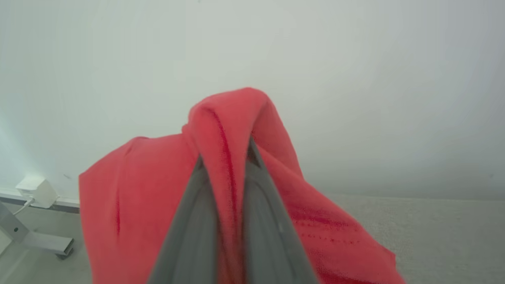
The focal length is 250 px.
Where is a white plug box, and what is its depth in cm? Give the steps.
Location: (33, 187)
Opposite edges: (25, 178), (50, 206)
Size in the image = √((50 − 25)² + (206 − 178)²) = 38 px
Real size ≈ 12.5 cm
Distance = focal length × real size ÷ size in the image = 250 × 12.5 ÷ 38 = 82.2 cm
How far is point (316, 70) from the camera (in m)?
0.400
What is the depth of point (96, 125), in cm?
59.3
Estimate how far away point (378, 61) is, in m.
0.370
